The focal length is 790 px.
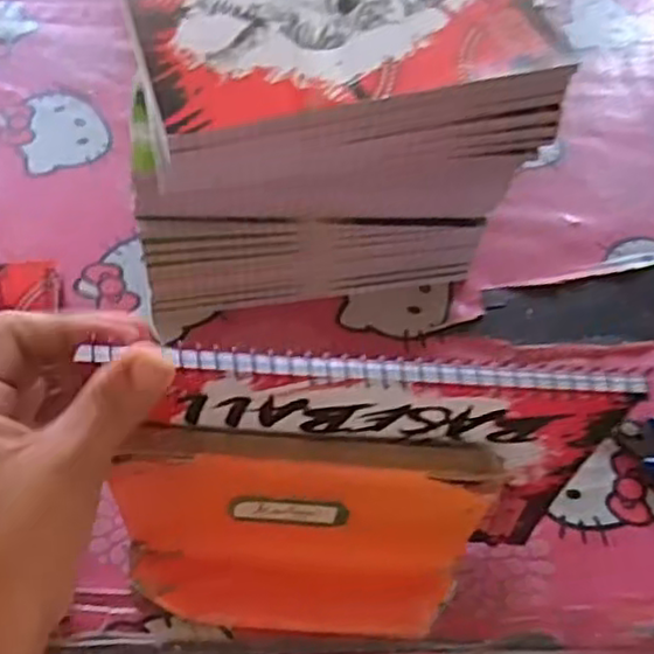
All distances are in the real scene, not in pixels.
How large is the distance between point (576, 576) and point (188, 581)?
191 mm

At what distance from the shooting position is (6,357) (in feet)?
0.860

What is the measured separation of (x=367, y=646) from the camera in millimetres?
372

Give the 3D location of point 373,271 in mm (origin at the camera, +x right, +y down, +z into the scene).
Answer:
(27, -33, 476)

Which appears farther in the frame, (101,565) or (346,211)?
(346,211)

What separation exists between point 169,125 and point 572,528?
0.282 m

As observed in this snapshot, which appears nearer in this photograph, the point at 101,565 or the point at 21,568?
the point at 21,568

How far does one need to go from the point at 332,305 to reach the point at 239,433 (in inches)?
7.45

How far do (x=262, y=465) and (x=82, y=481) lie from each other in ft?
0.275

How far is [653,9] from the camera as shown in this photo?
2.236 ft

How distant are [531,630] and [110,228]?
0.343 metres

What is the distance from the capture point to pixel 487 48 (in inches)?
15.20

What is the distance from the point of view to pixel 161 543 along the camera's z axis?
1.217 ft

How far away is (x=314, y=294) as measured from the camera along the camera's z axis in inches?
18.97

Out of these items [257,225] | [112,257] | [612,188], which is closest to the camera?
[257,225]

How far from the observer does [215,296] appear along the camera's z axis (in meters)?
0.468

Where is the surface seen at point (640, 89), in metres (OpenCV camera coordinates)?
(0.233, -0.177, 0.621)

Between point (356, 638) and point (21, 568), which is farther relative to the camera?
point (356, 638)

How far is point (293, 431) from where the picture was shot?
12.10 inches

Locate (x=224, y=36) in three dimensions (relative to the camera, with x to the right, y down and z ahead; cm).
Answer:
(-4.9, -13.8, 37.9)

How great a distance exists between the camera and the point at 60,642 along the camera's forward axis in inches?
13.96

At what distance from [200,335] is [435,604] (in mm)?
199

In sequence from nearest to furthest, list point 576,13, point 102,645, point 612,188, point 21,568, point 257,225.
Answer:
point 21,568, point 102,645, point 257,225, point 612,188, point 576,13
